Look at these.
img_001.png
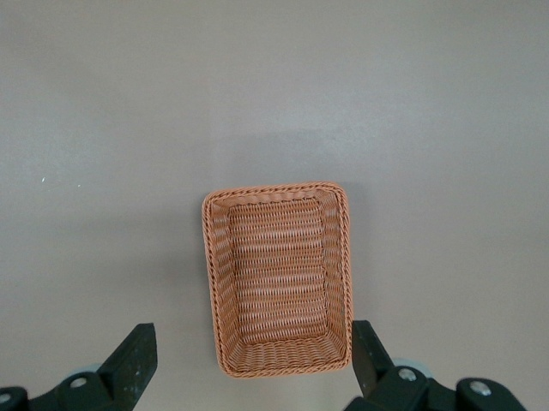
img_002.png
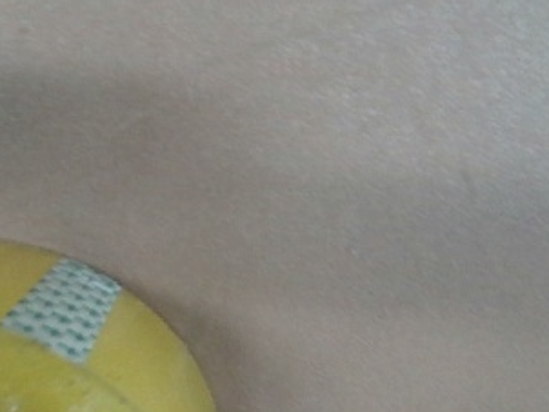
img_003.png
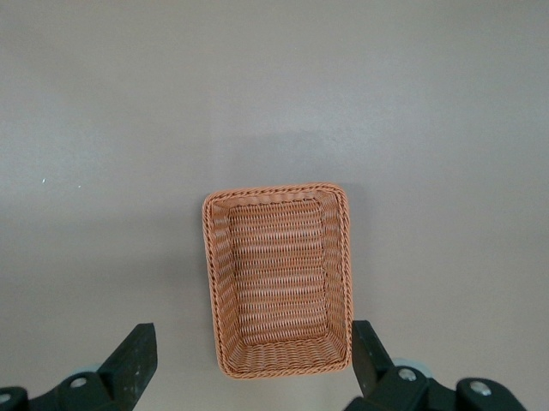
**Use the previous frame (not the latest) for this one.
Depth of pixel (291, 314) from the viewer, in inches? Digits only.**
5.9

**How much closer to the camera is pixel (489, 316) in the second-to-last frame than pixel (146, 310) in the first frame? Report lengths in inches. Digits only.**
18.6

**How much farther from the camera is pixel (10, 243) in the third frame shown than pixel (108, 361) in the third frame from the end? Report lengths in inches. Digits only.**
19.5

